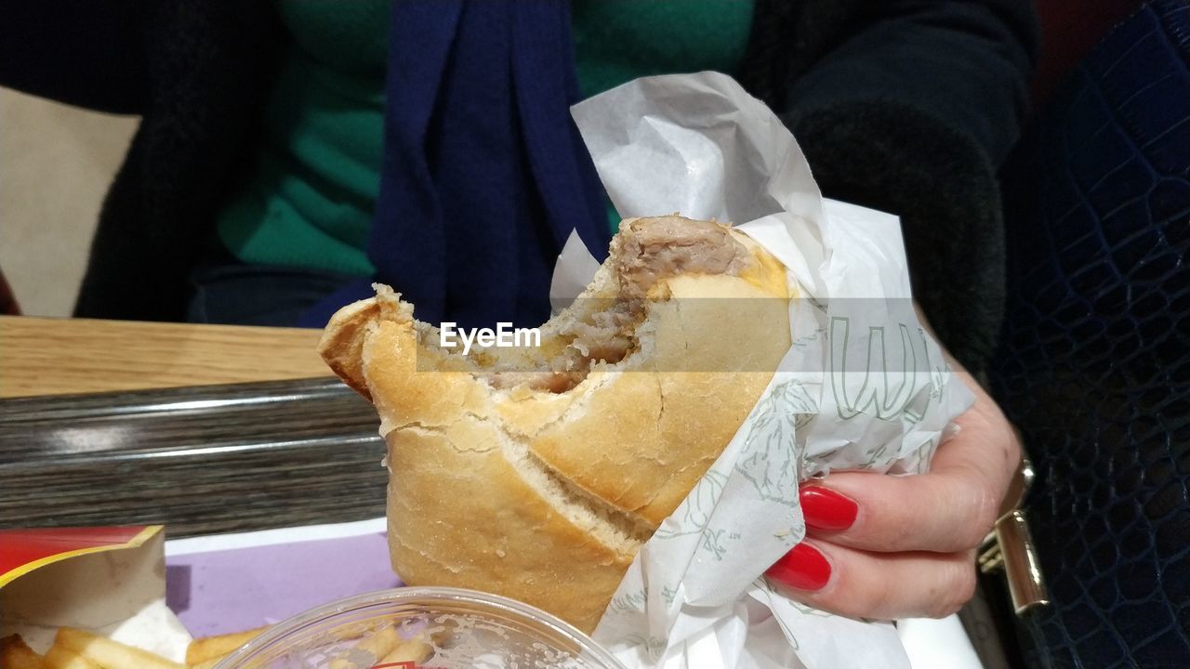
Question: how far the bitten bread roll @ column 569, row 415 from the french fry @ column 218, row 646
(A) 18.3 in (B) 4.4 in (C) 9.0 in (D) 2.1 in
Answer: B

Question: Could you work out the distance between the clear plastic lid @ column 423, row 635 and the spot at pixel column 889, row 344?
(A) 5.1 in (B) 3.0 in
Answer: A

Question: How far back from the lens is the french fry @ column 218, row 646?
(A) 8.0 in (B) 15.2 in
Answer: A

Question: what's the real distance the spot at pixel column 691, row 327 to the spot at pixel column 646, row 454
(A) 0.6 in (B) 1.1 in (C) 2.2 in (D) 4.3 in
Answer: B

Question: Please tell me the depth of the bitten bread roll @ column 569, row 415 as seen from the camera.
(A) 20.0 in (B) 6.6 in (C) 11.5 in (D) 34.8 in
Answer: B

